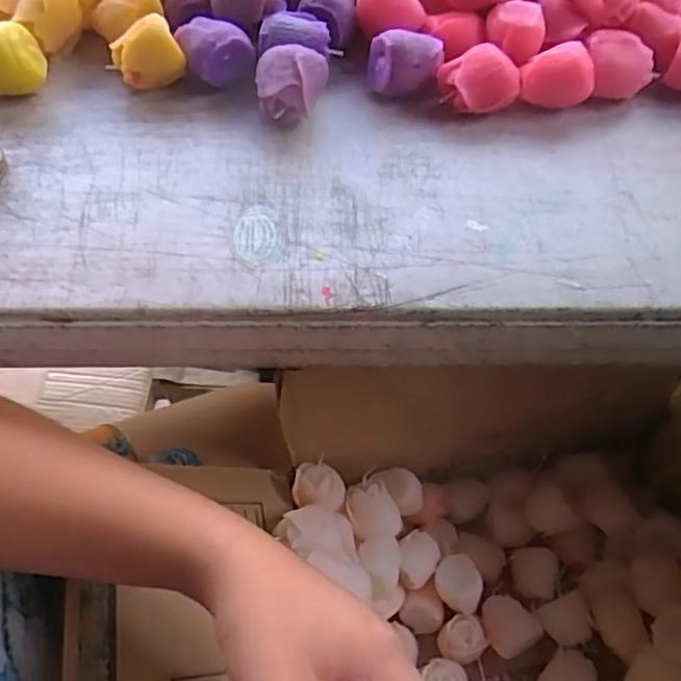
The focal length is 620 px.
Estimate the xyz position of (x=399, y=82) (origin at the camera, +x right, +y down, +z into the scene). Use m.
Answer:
(0.035, -0.153, 0.371)

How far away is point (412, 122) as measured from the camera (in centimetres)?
37.3

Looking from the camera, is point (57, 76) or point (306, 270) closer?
point (306, 270)

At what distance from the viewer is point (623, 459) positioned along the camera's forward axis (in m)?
0.539

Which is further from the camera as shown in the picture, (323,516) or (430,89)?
(323,516)

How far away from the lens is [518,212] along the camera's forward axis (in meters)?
0.334

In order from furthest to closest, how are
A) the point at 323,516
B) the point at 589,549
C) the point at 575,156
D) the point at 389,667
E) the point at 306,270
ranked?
the point at 589,549 > the point at 323,516 > the point at 575,156 > the point at 306,270 > the point at 389,667

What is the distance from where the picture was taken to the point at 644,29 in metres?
0.391

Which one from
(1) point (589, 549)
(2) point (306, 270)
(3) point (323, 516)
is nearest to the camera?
(2) point (306, 270)

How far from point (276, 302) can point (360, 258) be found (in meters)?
0.049

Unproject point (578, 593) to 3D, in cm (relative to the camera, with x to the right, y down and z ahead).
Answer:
(18.8, 20.0, 49.3)

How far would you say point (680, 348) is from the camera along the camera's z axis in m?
0.318

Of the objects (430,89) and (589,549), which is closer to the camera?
(430,89)

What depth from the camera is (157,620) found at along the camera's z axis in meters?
0.368

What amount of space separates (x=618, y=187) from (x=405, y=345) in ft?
0.506

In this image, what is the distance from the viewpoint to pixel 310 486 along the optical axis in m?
0.445

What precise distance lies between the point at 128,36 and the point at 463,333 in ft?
0.824

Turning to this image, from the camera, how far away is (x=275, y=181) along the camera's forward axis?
0.340 metres

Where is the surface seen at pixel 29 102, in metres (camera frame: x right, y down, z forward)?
(-0.181, -0.138, 0.363)

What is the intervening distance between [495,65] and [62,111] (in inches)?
9.85

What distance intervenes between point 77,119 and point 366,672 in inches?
12.75

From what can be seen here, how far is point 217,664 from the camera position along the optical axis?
372 mm

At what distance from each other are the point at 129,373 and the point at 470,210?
62.7 cm
